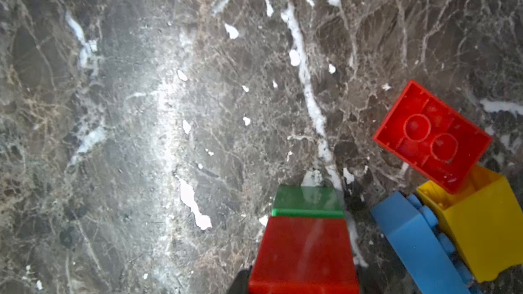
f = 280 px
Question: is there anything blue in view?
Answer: Yes, there's a blue brick at the lower right.

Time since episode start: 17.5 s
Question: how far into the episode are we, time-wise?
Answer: 17.5 s

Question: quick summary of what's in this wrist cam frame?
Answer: Red, green, blue and yellow toy bricks on a dark marbled surface with white veins.

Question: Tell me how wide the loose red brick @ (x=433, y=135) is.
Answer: 3.2cm

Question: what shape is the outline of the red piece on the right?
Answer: Rectangular

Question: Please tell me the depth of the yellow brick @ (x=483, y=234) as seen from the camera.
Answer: 13.0cm

